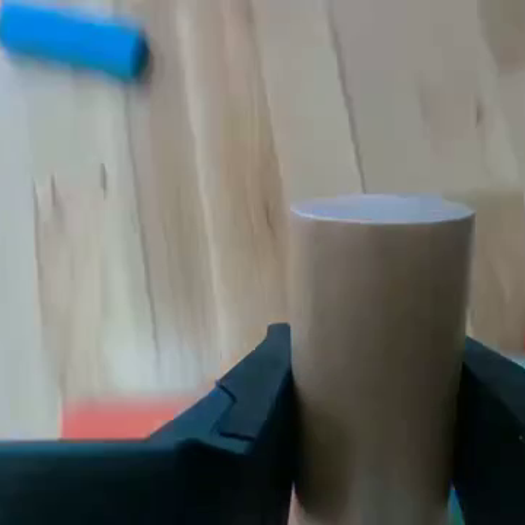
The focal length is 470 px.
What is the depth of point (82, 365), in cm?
23.2
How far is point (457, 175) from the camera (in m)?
0.26
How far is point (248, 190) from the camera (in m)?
0.26
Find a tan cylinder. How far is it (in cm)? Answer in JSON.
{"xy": [379, 245], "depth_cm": 6.6}
